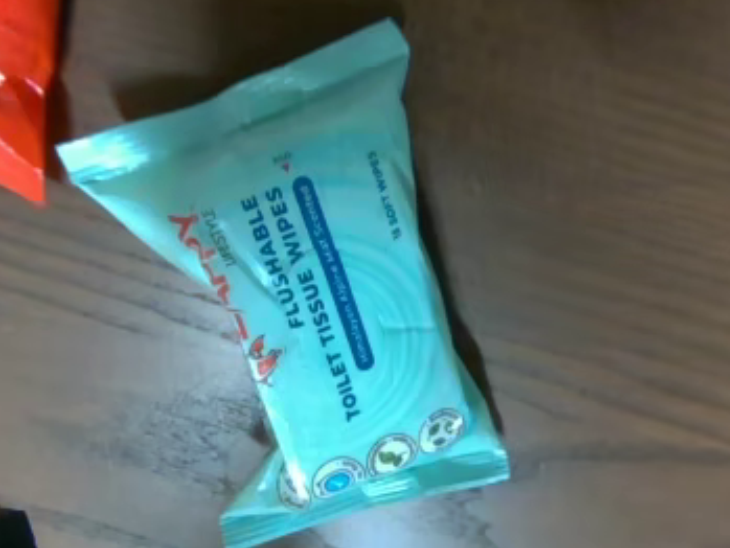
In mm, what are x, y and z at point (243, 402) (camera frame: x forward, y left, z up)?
(209, 38, -40)

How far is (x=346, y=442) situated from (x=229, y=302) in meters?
0.047

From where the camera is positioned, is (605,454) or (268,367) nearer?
(268,367)

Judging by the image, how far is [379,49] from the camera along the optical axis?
0.553 feet

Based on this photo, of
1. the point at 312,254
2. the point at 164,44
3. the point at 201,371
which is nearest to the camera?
the point at 312,254

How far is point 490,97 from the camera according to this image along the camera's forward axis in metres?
0.186

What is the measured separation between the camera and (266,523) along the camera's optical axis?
0.184m

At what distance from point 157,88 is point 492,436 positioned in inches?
5.23

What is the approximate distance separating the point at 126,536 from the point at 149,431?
41 mm

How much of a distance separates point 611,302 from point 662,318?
0.055 feet

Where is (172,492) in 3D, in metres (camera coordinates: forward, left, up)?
(0.216, 0.063, -0.071)

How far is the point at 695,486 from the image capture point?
0.220 metres

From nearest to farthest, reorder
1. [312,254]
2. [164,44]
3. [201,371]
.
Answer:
1. [312,254]
2. [164,44]
3. [201,371]

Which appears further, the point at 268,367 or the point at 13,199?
the point at 13,199

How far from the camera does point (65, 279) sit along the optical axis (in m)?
0.197

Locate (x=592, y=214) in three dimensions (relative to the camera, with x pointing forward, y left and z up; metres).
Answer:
(0.195, -0.065, 0.017)

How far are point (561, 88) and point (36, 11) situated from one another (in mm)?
134

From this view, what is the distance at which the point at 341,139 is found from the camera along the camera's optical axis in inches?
6.29

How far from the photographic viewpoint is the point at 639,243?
198 mm

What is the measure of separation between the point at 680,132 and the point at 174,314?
0.153 meters

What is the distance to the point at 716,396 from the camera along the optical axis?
0.694 ft

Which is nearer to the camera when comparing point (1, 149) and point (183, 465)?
point (1, 149)

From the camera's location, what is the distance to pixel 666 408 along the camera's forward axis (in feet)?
0.696
